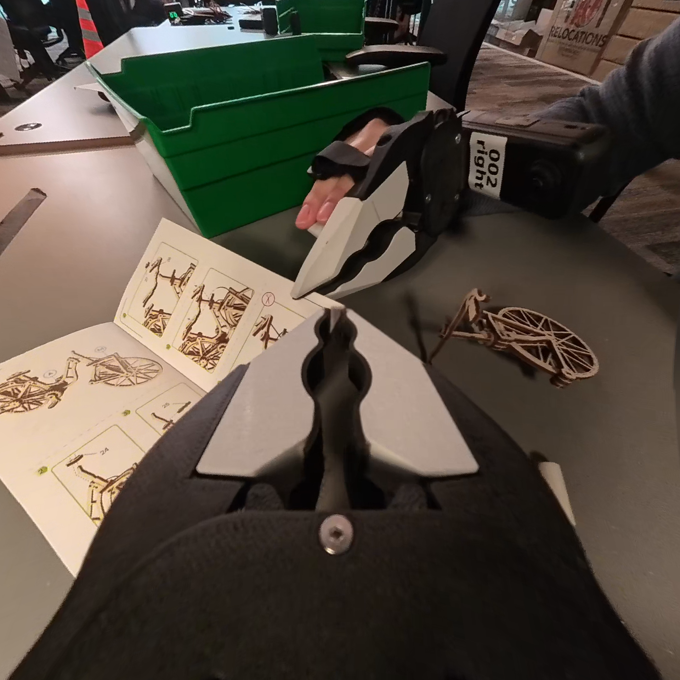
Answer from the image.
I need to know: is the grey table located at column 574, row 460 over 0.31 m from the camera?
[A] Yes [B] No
B
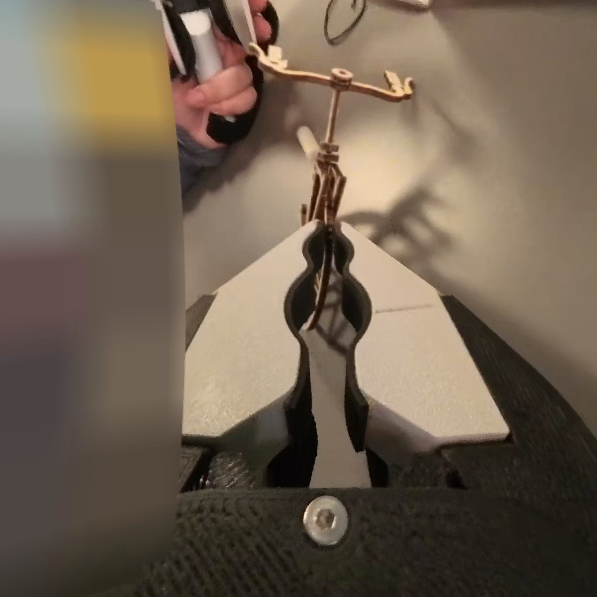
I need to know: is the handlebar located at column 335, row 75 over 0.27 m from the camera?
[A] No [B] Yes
A
